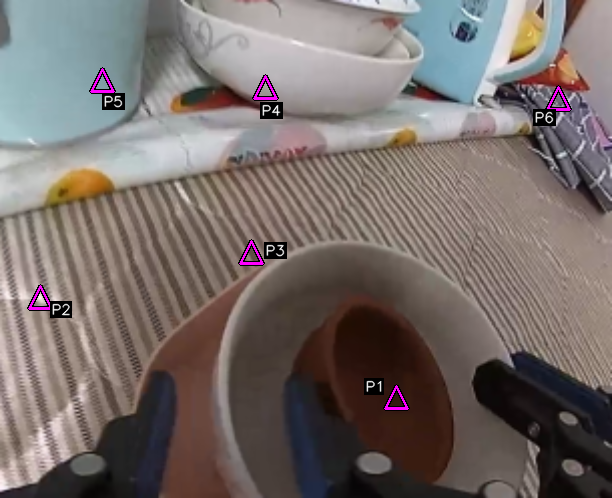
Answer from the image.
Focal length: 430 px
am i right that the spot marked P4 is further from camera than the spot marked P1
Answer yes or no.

yes

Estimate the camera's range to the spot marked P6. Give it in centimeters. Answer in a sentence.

Looking through the camera, the spot marked P6 is about 48.6 cm away.

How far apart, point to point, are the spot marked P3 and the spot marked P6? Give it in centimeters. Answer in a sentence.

As the crow flies, the spot marked P3 to the spot marked P6 is 50.5 cm.

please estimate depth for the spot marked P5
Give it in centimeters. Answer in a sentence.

The spot marked P5 has a depth from the camera of 21.7 cm.

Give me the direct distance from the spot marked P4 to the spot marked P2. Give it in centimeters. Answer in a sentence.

A straight line from the spot marked P4 to the spot marked P2 would be 19.0 cm long.

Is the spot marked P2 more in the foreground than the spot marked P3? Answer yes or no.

yes

